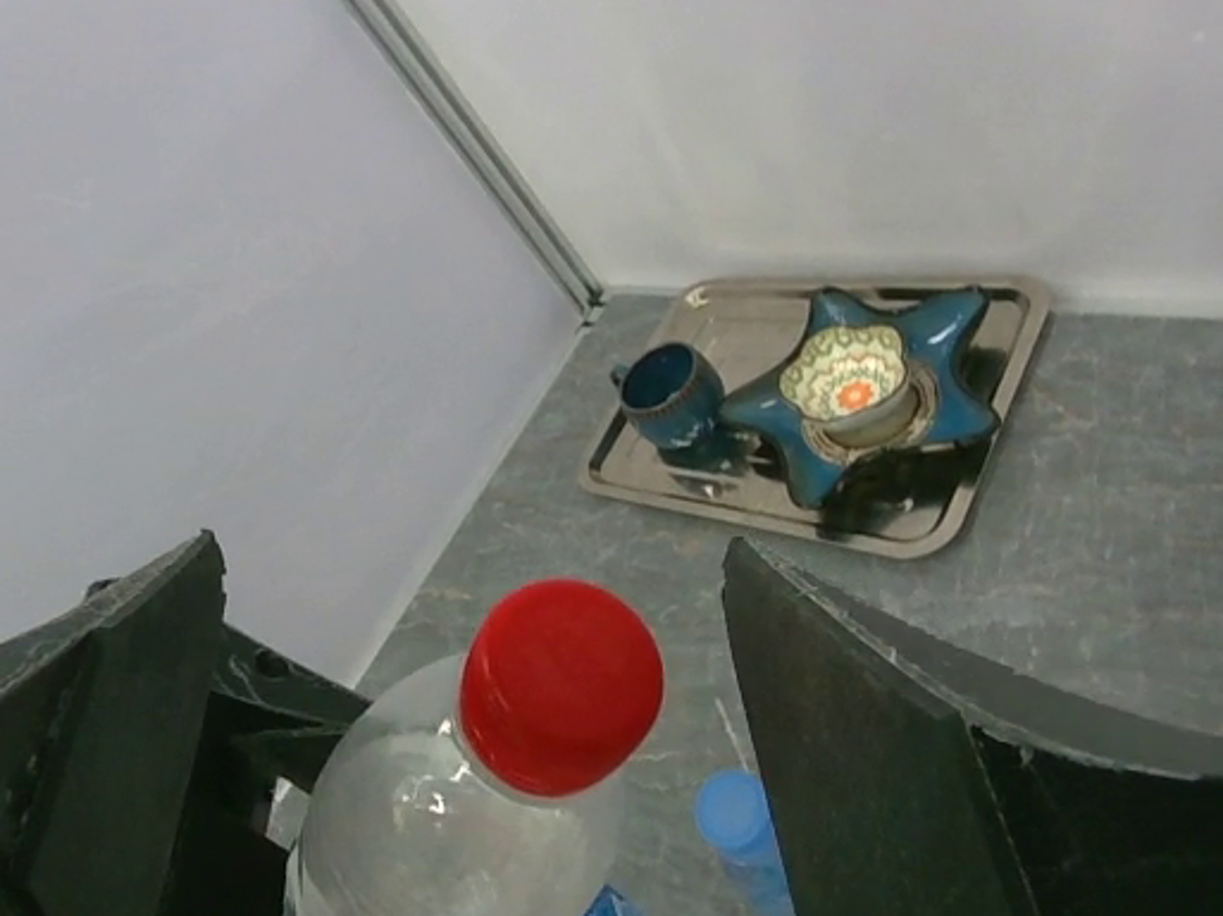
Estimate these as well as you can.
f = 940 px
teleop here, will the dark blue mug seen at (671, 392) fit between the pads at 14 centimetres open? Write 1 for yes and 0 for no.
1
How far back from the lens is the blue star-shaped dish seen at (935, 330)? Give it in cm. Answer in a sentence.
The blue star-shaped dish seen at (935, 330) appears at a camera distance of 69.5 centimetres.
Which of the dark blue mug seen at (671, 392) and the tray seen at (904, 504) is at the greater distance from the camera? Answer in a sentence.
Of the dark blue mug seen at (671, 392) and the tray seen at (904, 504), the camera is farther from the dark blue mug.
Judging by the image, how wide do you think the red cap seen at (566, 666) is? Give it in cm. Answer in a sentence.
The breadth of the red cap seen at (566, 666) is about 3.0 centimetres.
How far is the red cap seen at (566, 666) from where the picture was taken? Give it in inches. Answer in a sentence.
The estimated depth of the red cap seen at (566, 666) from the camera is 5.7 inches.
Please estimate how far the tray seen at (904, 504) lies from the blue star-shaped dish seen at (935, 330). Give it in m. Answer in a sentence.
The Euclidean distance from the tray seen at (904, 504) to the blue star-shaped dish seen at (935, 330) measures 0.136 metres.
